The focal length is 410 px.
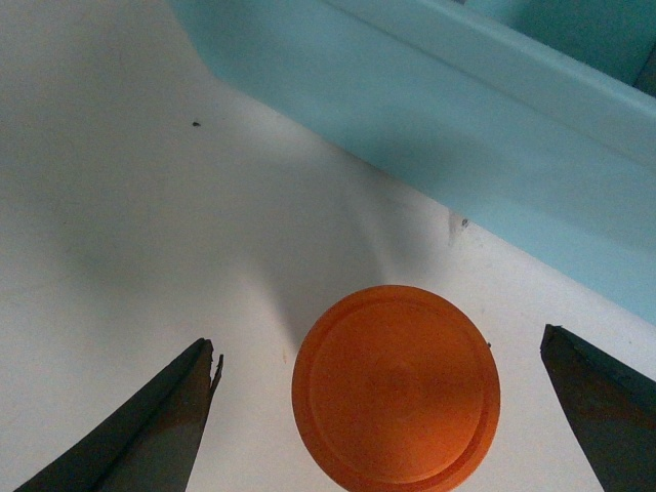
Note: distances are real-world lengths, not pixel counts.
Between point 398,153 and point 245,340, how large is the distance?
0.098 metres

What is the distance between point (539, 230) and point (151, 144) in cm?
17.3

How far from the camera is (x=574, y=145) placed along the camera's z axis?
0.100m

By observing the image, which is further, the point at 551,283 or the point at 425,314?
the point at 551,283

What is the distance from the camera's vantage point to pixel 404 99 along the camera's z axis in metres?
0.125

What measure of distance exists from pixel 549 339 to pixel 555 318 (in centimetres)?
8.3

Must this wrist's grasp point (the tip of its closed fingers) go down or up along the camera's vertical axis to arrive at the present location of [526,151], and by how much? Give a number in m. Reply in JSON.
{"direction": "up", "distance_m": 0.050}

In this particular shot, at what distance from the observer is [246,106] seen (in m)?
0.198

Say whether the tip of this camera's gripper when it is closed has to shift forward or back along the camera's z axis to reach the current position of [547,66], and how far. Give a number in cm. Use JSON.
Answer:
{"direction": "back", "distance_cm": 1.8}

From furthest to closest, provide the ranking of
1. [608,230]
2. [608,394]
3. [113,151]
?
1. [113,151]
2. [608,230]
3. [608,394]

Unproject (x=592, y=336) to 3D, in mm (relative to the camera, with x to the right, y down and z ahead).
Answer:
(110, 36, 169)

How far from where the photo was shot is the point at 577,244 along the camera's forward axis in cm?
14.4

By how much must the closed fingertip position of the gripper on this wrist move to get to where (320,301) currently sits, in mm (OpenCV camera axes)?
(-11, -1, 72)

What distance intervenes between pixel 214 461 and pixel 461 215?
14.4 cm

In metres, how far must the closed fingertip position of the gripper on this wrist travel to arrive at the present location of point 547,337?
0.048

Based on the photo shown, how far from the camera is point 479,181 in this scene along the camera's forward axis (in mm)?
144

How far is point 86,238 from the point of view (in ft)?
0.591

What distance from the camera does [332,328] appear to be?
0.305 feet

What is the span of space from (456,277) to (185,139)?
0.460 feet

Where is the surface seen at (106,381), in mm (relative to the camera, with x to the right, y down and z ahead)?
(-91, 53, 165)

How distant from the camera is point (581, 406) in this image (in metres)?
0.087

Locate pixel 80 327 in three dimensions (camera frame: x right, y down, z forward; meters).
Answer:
(-0.104, 0.032, 0.170)

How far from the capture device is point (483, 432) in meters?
0.087

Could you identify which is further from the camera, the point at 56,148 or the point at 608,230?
the point at 56,148

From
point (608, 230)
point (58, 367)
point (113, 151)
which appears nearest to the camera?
point (608, 230)

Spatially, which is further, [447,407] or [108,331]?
[108,331]

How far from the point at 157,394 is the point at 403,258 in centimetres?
12.2
